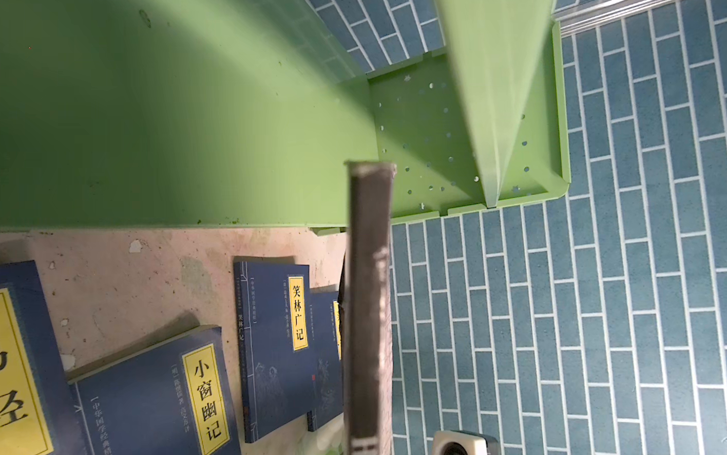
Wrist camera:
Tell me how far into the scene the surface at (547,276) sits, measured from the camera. 27.6 inches.
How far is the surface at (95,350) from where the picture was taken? 9.2 inches.
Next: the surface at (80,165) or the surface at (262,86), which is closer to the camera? The surface at (80,165).
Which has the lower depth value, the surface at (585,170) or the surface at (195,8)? The surface at (195,8).
